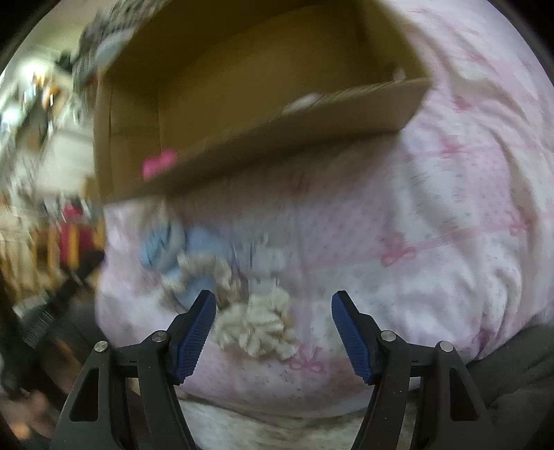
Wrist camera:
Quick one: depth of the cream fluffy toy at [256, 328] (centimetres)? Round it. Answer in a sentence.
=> The camera is separated from the cream fluffy toy at [256, 328] by 13 centimetres.
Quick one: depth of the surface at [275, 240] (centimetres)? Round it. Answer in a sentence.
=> The camera is separated from the surface at [275, 240] by 17 centimetres.
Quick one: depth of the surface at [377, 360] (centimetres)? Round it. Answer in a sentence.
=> The camera is separated from the surface at [377, 360] by 6 centimetres.
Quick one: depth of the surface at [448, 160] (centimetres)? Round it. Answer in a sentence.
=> The camera is separated from the surface at [448, 160] by 10 centimetres.
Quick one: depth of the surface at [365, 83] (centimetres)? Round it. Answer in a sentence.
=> The camera is separated from the surface at [365, 83] by 13 centimetres.
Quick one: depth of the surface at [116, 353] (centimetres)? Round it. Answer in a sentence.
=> The camera is separated from the surface at [116, 353] by 6 centimetres.
